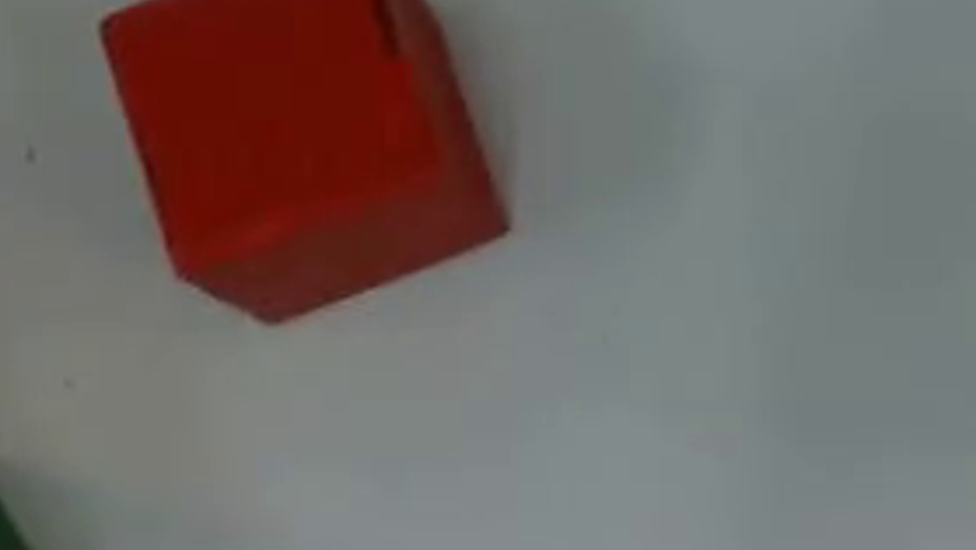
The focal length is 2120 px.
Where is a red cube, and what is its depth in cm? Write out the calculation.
Pixel: (295, 106)
Opposite edges: (147, 184), (451, 70)
Apparent size = √((451 - 147)² + (184 - 70)²) = 325 px
True size ≈ 5.9 cm
Distance = focal length × true size / apparent size = 2120 × 5.9 / 325 = 38.5 cm
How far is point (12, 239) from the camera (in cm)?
41.6
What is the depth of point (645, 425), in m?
0.392
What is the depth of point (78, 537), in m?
0.402
